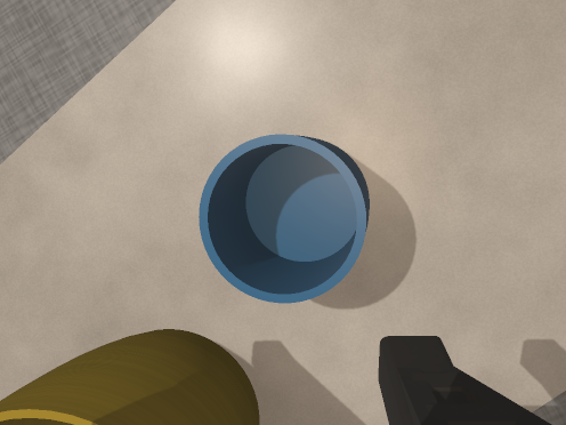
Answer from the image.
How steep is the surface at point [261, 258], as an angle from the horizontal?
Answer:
~89°
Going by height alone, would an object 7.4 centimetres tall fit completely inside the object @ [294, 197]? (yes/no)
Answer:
No
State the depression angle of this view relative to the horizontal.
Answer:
~78°
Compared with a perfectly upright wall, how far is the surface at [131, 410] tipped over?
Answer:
~0°
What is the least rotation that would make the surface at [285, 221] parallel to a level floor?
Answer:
~0°
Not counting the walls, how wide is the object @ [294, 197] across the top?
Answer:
~4.6 centimetres
